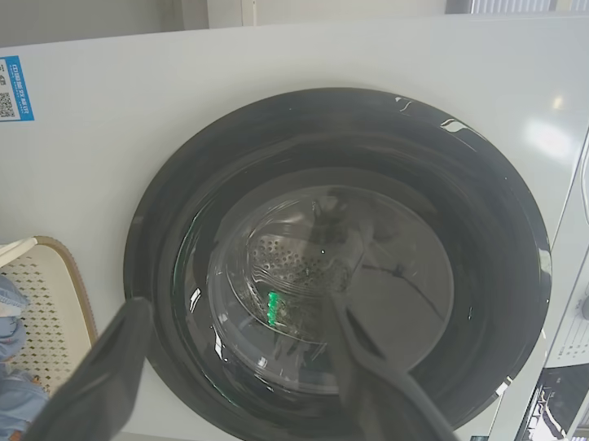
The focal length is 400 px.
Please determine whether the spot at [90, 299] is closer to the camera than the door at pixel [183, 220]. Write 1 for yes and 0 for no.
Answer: 0
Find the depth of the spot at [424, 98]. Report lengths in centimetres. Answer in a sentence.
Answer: The estimated depth of the spot at [424, 98] from the camera is 40.4 centimetres.
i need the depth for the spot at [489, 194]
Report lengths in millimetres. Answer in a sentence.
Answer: Relative to the camera, the spot at [489, 194] sits at a depth of 411 millimetres.
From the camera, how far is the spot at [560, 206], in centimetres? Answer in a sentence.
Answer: The range from the camera to the spot at [560, 206] is 44.5 centimetres.
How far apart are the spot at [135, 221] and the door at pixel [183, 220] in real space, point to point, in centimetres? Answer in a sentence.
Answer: distance from the spot at [135, 221] to the door at pixel [183, 220] is roughly 5.4 centimetres
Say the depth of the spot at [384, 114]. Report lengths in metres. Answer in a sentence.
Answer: The spot at [384, 114] has a depth from the camera of 0.387 metres.
